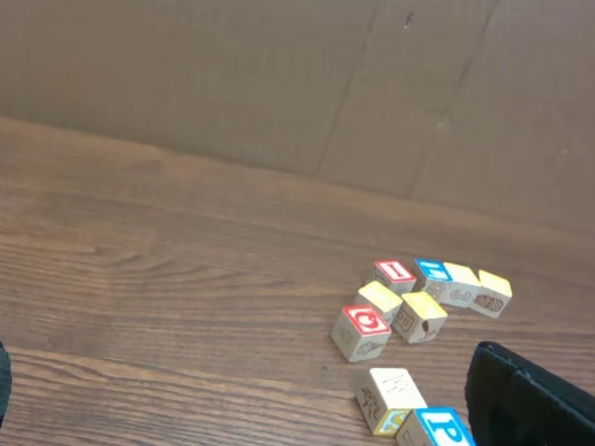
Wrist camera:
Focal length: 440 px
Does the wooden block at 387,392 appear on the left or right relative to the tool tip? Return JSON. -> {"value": "right"}
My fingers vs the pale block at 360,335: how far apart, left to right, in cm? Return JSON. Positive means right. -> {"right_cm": 9.5}
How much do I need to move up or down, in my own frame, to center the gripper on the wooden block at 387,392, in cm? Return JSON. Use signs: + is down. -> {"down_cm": 15.6}
